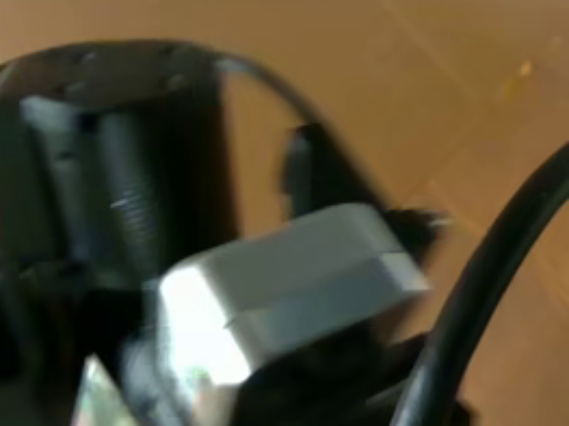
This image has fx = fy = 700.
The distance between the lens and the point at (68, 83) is 198 mm.
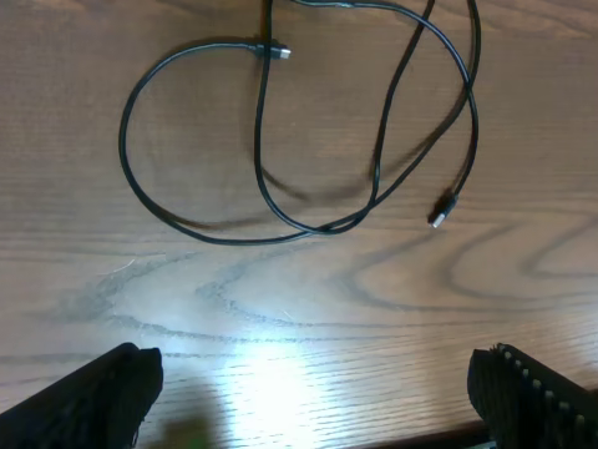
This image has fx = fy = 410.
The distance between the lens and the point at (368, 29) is 336 mm.
